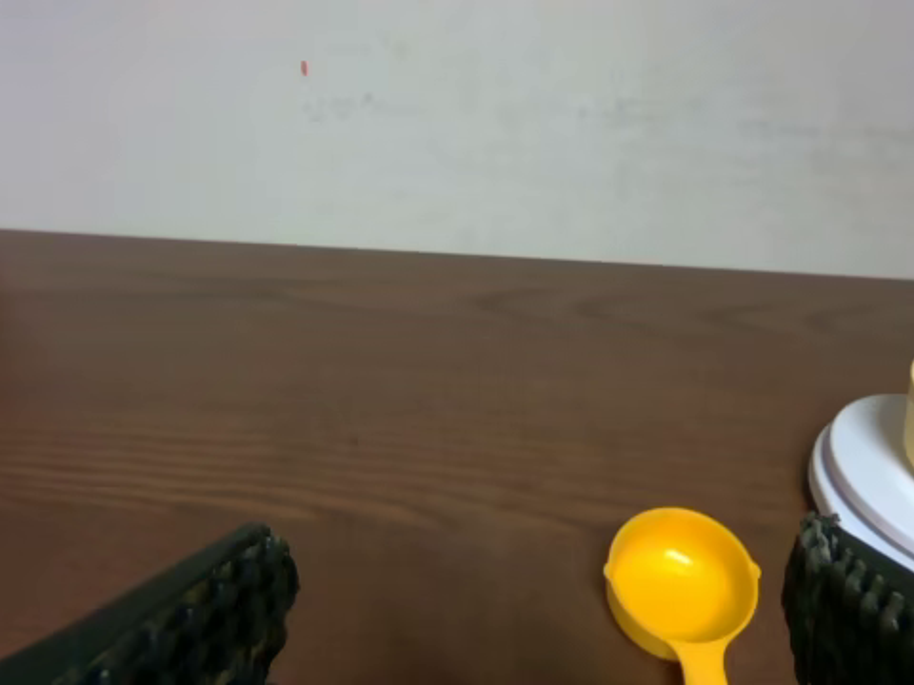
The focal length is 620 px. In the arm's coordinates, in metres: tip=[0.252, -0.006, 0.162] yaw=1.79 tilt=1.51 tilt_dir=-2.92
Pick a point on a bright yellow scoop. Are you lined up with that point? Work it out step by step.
Bright yellow scoop: at (682, 573)
Where the gripper would land if lowered vertically: below the image
Gap right in the image ≈ 0.074 m
Gap up in the image ≈ 0.131 m
Image right, in the arm's axes = (cos(yaw), sin(yaw)) = (cos(1.79), sin(1.79)) = (-0.217, 0.976)
Image up, in the arm's axes = (-sin(yaw), cos(yaw)) = (-0.976, -0.217)
Move = gap right * image right + gap up * image up = 0.074 * (-0.217, 0.976) + 0.131 * (-0.976, -0.217) = (-0.144, 0.044) m
Goal = tip + move = (0.252, -0.006) + (-0.144, 0.044) = (0.108, 0.038) m
Length of the move = sqrt((-0.144)^2 + 0.044^2) = 0.151 m
Lined up (within 0.02 m)? 0.151 >= 0.02, so no
